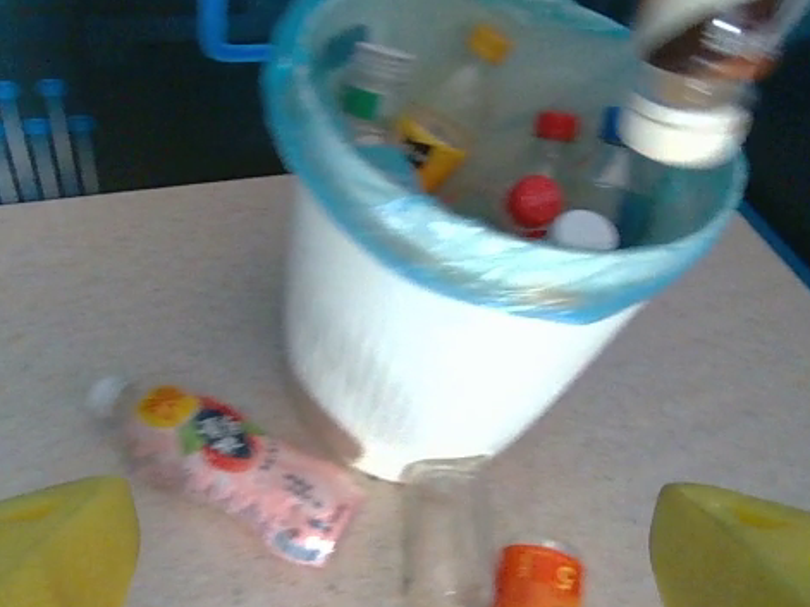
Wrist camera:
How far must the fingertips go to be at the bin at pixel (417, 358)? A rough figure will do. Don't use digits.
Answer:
Three hundred one millimetres
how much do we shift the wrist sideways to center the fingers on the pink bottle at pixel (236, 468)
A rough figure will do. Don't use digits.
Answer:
One hundred four millimetres left
